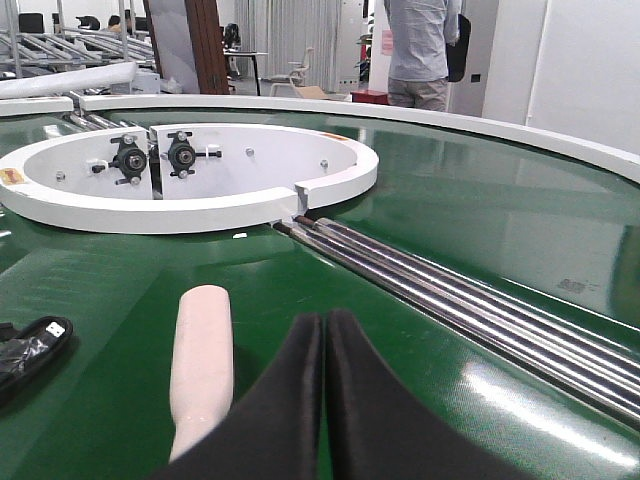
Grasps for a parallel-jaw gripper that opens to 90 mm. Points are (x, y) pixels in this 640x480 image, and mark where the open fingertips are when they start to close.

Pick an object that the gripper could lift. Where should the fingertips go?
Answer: [[156, 390], [250, 379]]

